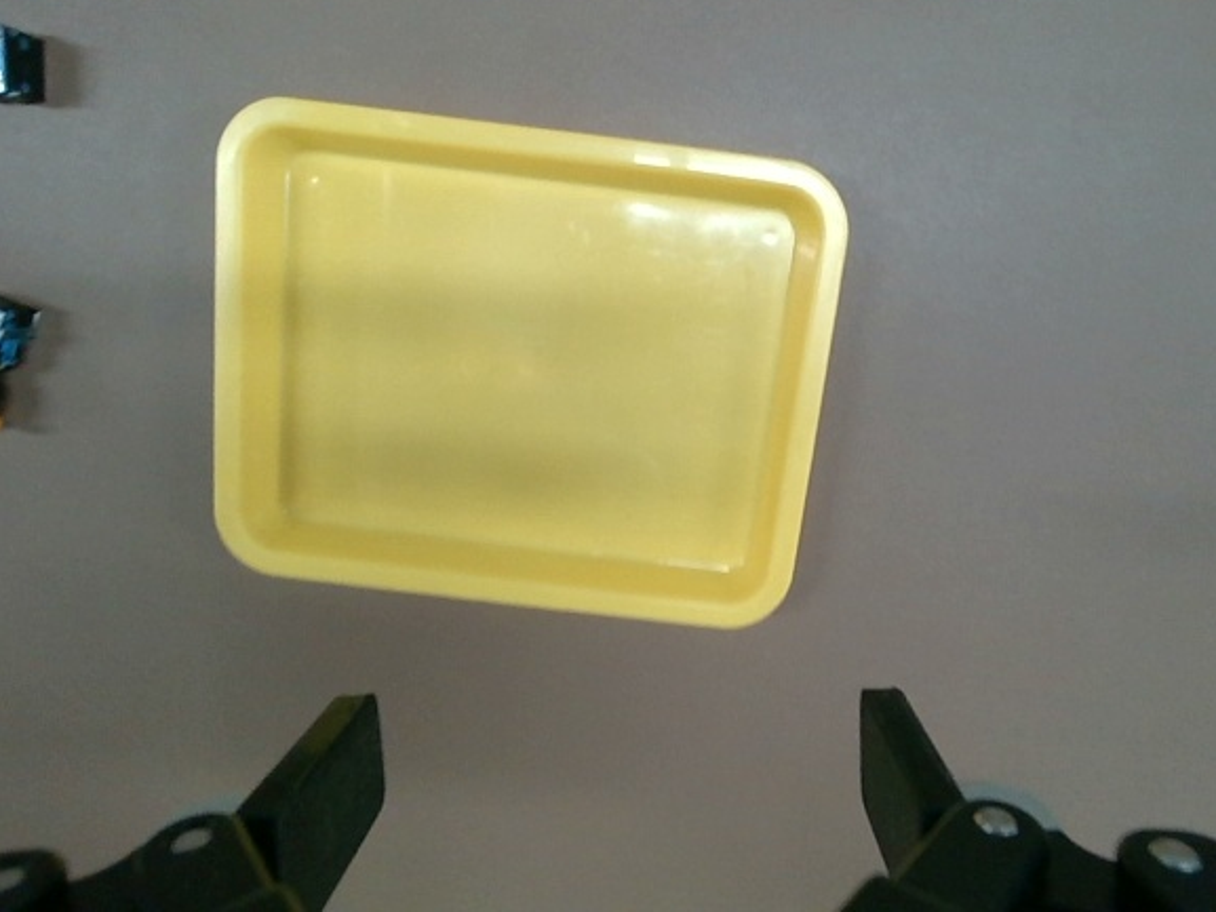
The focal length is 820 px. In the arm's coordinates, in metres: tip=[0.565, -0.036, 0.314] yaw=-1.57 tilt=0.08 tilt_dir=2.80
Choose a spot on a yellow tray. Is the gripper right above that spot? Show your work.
Yellow tray: at (521, 588)
Spot straight below the gripper: (666, 406)
Offset right in the picture ≈ -0.084 m
Offset up in the picture ≈ -0.100 m
Picture right, in the arm's axes = (cos(yaw), sin(yaw)) = (cos(-1.57), sin(-1.57)) = (0.001, -1.000)
Picture up, in the arm's axes = (-sin(yaw), cos(yaw)) = (1.000, 0.001)
Move = offset right × picture right + offset up × picture up = -0.084 × (0.001, -1.000) + (-0.100) × (1.000, 0.001) = (-0.100, 0.084) m
Target = tip + move = (0.565, -0.036) + (-0.100, 0.084) = (0.465, 0.048) m
Distance to move = √((-0.100)² + 0.084²) = 0.131 m
Lined up (within 0.02 m)? 0.131 ≥ 0.02, so no
